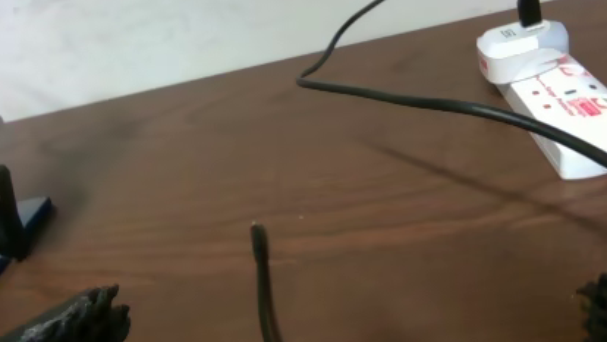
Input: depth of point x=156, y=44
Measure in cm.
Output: It's roughly 62.1 cm from the lens.
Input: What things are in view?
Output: A white power strip, a white plug-in adapter, black cables, a dark object at the left edge and dark gripper tips are in view.
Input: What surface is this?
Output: It is a brown surface with a wood grain.
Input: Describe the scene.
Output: A brown wood-grain surface meets a pale wall, with a white power strip at the right and a white plug-in adapter on it. A black cable crosses the upper right, and the end of another dark cable or rod pokes in from the bottom. Dark, rough-looking gripper tips show at the lower corners, and a dark object is partly visible at the left edge.
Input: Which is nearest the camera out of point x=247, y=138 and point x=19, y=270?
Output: It looks like point x=19, y=270 is nearer.
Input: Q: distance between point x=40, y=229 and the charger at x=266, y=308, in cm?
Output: They're about 26.7 cm apart.
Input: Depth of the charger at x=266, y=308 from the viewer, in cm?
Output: Approximately 30.1 cm.
